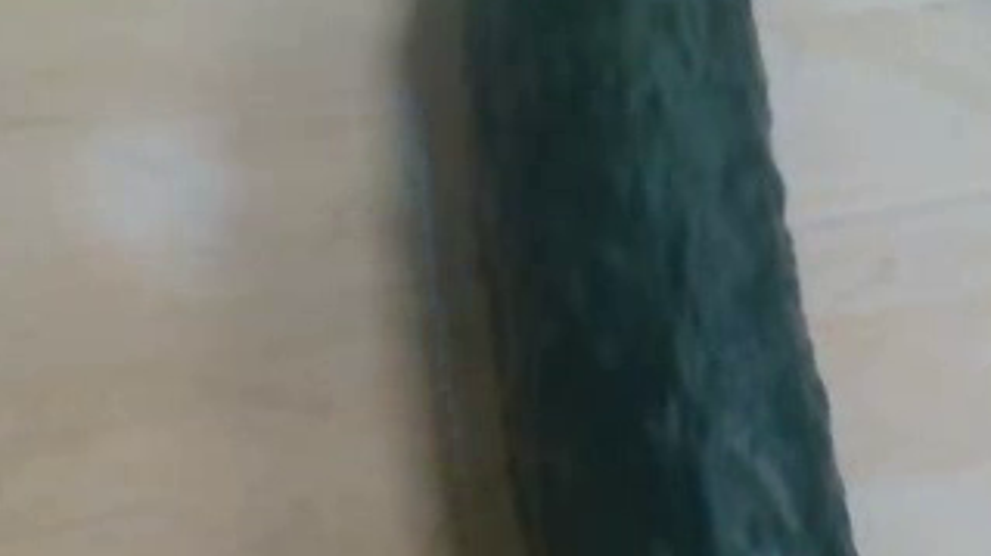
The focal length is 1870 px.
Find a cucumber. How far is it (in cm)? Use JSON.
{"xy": [666, 408], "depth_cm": 20.2}
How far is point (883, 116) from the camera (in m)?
0.265
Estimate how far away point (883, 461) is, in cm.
24.5
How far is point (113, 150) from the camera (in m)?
0.252
